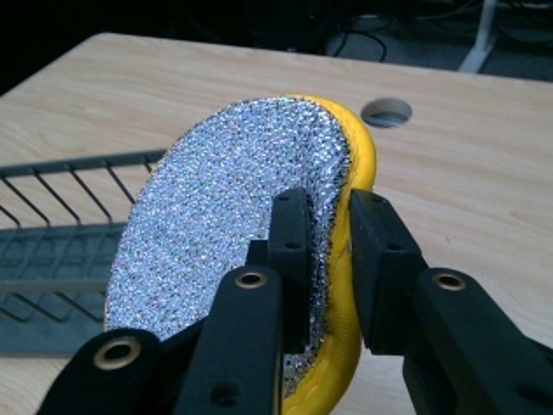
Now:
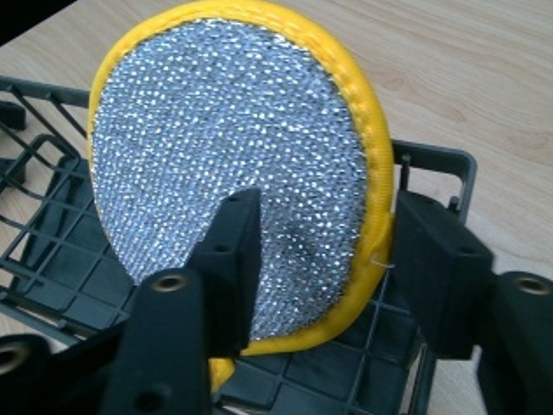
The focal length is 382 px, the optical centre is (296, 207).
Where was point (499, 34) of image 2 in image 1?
[266, 96]
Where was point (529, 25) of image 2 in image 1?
[283, 87]
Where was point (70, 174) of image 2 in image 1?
out of view
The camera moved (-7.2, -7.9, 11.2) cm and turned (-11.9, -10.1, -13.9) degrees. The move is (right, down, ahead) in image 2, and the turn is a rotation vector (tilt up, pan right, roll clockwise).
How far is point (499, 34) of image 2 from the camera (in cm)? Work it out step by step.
Same point in image 1: (266, 96)
Lens distortion: small
Corrected for the turn = (266, 96) rotated by (11.9, 10.1, 13.9) degrees = (374, 6)
Disparity in x = 374 − 499 = -125 px
Pixels from centre = 374 − 296 = 78 px
Depth = (focal length × move right − pixels from centre × move ahead) / disparity = (382 × (-7.2) − 78 × 11.2) / (-125) = (-2750.4 − 873.6) / (-125) = -3624 / (-125) = 29.0 cm
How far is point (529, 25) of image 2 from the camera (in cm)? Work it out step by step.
Same point in image 1: (283, 87)
Lens distortion: small
Corrected for the turn = (283, 87) rotated by (11.9, 10.1, 13.9) degrees = (395, -1)
Disparity in x = 395 − 529 = -134 px
Pixels from centre = 395 − 296 = 99 px
Depth = (focal length × move right − pixels from centre × move ahead) / disparity = (382 × (-7.2) − 99 × 11.2) / (-134) = (-2750.4 − 1108.8) / (-134) = -3859.2 / (-134) = 28.8 cm
